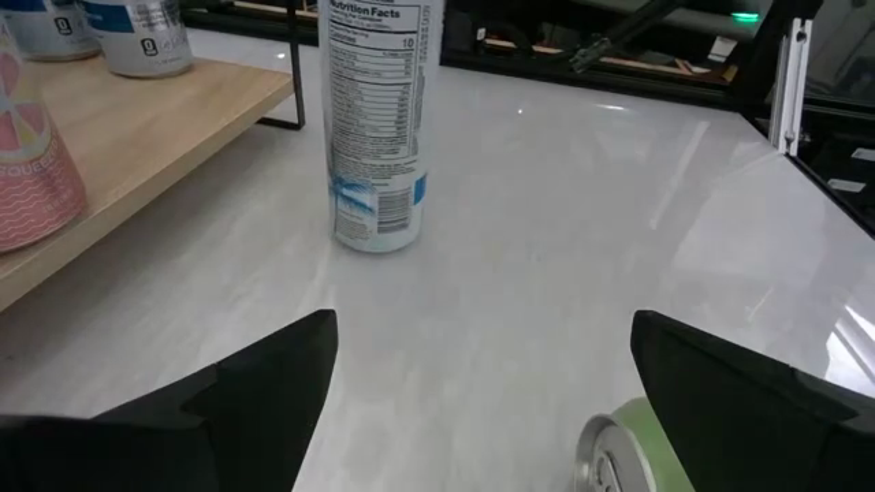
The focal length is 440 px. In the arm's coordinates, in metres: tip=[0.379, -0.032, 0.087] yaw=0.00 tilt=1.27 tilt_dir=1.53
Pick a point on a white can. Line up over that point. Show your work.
White can: at (378, 33)
Where the gripper would land: below the picture
Error right in the picture ~ -0.042 m
Error up in the picture ~ 0.124 m
Picture right, in the arm's axes = (cos(yaw), sin(yaw)) = (cos(0.00), sin(0.00)) = (1.000, 0.000)
Picture up, in the arm's axes = (-sin(yaw), cos(yaw)) = (0.000, 1.000)
Move = error right * picture right + error up * picture up = -0.042 * (1.000, 0.000) + 0.124 * (0.000, 1.000) = (-0.042, 0.124) m
Goal = tip + move = (0.379, -0.032) + (-0.042, 0.124) = (0.337, 0.092) m
Distance to move = sqrt((-0.042)**2 + 0.124**2) = 0.131 m
Lined up to begin with (within 0.02 m)? 0.131 >= 0.02, so no
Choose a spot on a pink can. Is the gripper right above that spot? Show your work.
Pink can: at (41, 182)
Where the gripper would land: below the picture
Error right in the picture ~ -0.162 m
Error up in the picture ~ 0.073 m
Picture right, in the arm's axes = (cos(yaw), sin(yaw)) = (cos(0.00), sin(0.00)) = (1.000, 0.000)
Picture up, in the arm's axes = (-sin(yaw), cos(yaw)) = (0.000, 1.000)
Move = error right * picture right + error up * picture up = -0.162 * (1.000, 0.000) + 0.073 * (0.000, 1.000) = (-0.162, 0.073) m
Goal = tip + move = (0.379, -0.032) + (-0.162, 0.073) = (0.217, 0.041) m
Distance to move = sqrt((-0.162)**2 + 0.073**2) = 0.178 m
Lined up (within 0.02 m)? 0.178 >= 0.02, so no
